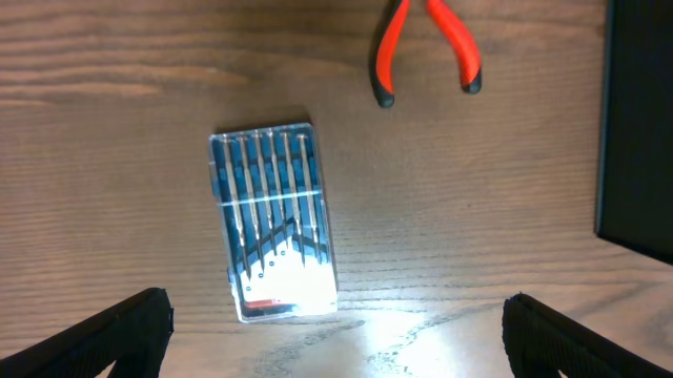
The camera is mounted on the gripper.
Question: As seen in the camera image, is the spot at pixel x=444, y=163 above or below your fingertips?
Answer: above

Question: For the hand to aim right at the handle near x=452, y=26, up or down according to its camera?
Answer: up

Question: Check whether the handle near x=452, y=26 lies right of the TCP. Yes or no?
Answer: yes

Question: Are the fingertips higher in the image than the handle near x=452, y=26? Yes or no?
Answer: no

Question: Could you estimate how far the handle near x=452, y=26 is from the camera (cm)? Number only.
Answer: 22.0

